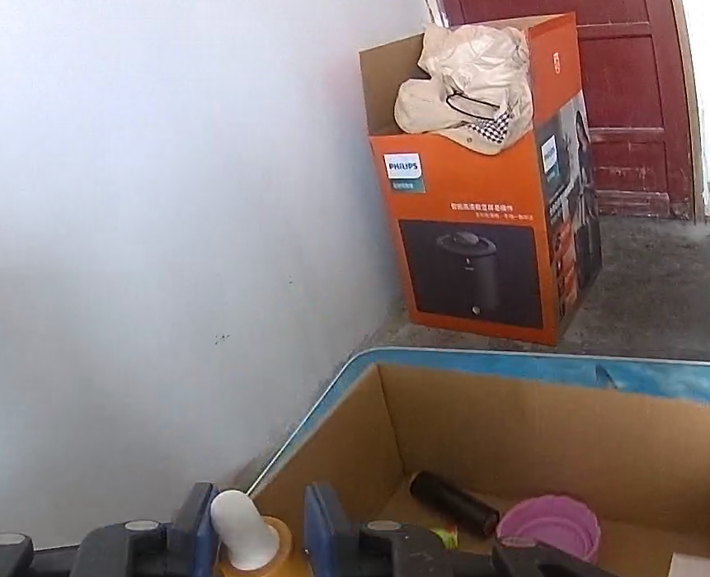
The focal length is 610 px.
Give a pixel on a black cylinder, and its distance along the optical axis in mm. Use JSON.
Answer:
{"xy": [453, 506], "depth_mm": 439}

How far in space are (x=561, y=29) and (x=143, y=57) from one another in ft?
3.208

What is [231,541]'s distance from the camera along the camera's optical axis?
0.388 ft

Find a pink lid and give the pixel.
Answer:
(552, 532)

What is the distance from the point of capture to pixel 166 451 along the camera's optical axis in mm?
1110

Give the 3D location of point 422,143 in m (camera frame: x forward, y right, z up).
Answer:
(1.426, 0.164, 0.342)

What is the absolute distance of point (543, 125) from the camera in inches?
51.44

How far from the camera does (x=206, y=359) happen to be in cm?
119.5

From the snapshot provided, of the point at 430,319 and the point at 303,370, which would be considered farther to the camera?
the point at 430,319

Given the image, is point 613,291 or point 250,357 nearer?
point 250,357

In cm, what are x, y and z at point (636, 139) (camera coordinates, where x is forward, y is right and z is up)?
(190.5, 96.3, 51.6)

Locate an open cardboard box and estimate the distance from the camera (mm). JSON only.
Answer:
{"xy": [589, 419], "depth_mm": 385}

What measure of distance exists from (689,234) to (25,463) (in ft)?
6.428

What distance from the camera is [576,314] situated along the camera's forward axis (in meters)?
1.589

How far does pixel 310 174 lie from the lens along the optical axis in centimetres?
145.8

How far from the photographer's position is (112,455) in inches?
39.44

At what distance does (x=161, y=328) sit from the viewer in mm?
1095

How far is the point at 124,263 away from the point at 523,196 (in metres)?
0.851

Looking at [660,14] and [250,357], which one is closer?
[250,357]

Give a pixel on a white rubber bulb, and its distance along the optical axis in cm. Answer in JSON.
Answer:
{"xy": [238, 528], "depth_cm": 11.8}

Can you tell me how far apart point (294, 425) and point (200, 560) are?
53.96 inches
